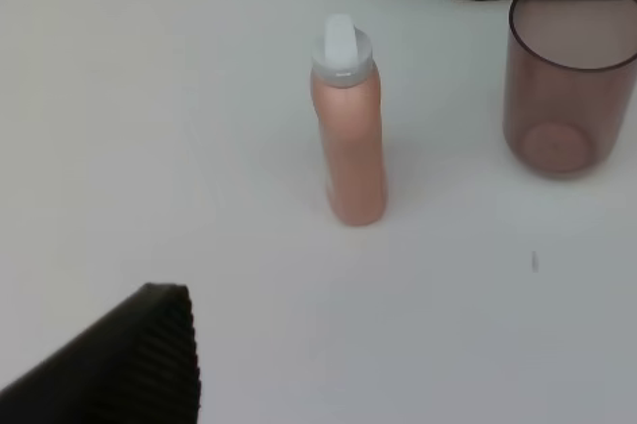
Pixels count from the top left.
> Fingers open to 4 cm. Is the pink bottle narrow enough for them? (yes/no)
yes
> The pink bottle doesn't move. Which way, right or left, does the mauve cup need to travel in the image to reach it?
left
